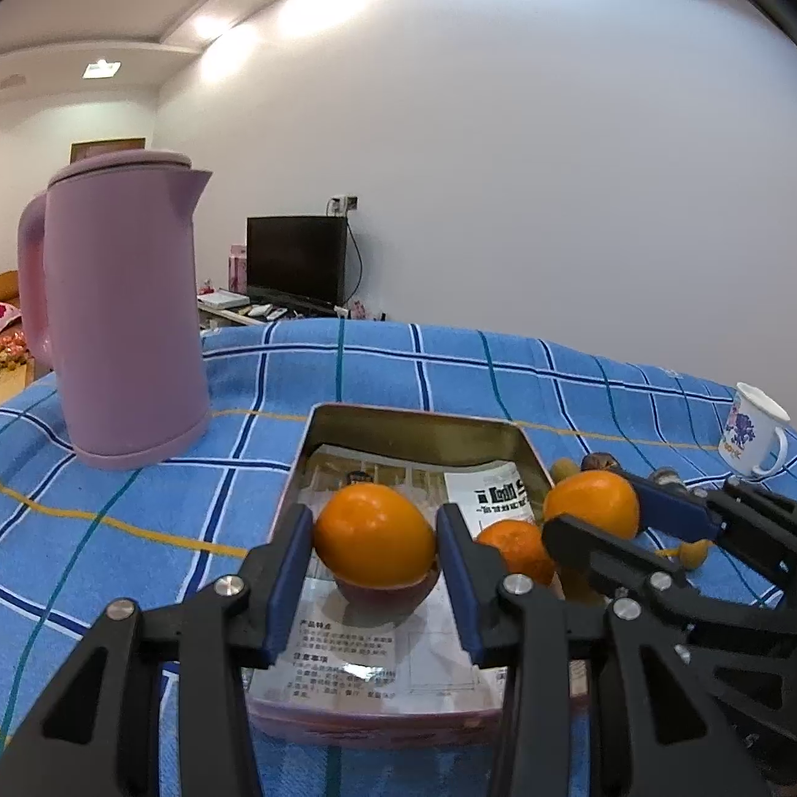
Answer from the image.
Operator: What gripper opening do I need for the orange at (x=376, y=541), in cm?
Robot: I'd estimate 3.9 cm.
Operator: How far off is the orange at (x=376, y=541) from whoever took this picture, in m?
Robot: The orange at (x=376, y=541) sits about 0.106 m away.
